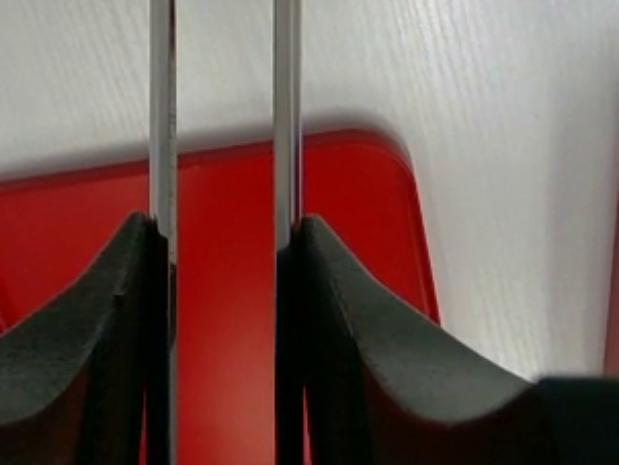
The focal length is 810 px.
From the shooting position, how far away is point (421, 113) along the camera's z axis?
11.03 inches

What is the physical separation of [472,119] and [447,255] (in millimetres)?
58

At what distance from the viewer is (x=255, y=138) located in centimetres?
28.8

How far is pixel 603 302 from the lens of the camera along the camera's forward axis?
1.062 feet

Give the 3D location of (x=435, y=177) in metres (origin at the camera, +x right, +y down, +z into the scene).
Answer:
(0.045, -0.020, 0.295)

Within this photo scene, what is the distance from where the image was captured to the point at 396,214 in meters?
0.298

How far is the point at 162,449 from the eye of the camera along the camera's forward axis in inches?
4.88

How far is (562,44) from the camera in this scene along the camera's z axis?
264mm

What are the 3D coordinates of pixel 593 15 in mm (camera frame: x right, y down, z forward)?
(91, -70, 258)

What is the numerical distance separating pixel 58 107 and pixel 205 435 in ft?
0.555

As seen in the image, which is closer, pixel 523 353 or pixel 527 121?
pixel 527 121

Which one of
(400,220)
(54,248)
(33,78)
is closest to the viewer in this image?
(33,78)

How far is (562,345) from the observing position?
33.7 cm

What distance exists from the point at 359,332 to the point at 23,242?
0.259m

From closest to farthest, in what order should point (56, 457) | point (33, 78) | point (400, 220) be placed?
point (56, 457) → point (33, 78) → point (400, 220)

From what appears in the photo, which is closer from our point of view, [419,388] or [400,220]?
[419,388]

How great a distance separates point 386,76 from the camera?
10.74 inches

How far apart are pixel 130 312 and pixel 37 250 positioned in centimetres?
23.8

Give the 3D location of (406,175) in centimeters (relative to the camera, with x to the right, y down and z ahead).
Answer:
(3.4, -2.1, 28.5)

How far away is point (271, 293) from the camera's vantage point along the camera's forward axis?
0.325 metres

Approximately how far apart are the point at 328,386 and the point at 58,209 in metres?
0.245

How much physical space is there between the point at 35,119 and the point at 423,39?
14.2 centimetres

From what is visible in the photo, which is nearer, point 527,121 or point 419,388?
point 419,388
